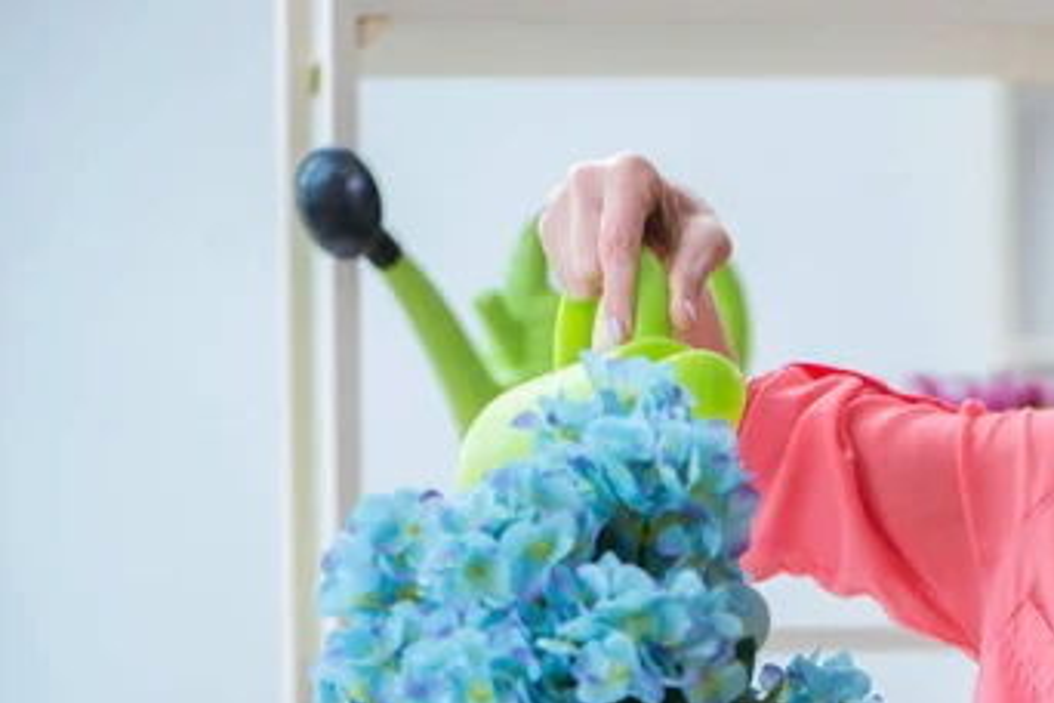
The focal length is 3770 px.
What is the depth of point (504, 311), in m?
1.983
